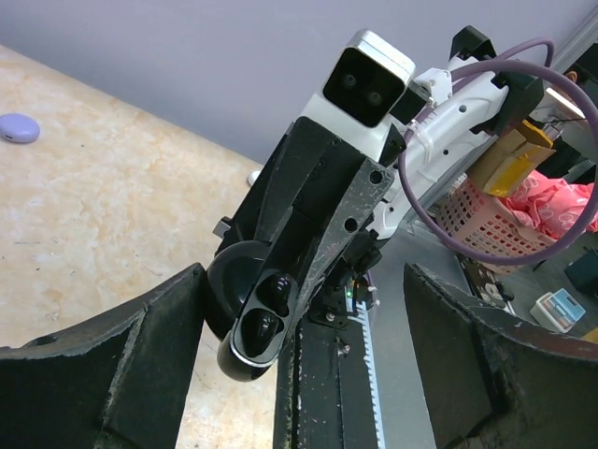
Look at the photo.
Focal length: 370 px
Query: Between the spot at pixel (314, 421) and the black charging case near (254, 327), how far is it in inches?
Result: approx. 15 in
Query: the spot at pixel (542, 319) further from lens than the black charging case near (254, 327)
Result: yep
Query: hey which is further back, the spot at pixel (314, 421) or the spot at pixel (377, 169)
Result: the spot at pixel (314, 421)
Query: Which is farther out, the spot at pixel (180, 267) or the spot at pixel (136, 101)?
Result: the spot at pixel (136, 101)
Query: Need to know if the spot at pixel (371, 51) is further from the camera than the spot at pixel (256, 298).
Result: yep
